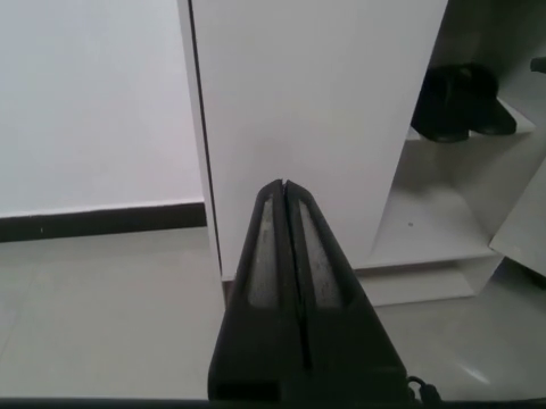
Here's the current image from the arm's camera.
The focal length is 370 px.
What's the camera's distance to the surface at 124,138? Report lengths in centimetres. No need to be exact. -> ~56 centimetres
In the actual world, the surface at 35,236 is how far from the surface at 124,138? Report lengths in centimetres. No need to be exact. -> ~26 centimetres
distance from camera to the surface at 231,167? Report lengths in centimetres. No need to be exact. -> ~37 centimetres
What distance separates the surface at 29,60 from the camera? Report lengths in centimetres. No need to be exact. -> ~47 centimetres
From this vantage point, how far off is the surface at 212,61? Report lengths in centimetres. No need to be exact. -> ~30 centimetres
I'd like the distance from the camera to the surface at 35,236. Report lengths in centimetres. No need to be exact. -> ~63 centimetres
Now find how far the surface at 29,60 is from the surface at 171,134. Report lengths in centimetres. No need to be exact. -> ~21 centimetres
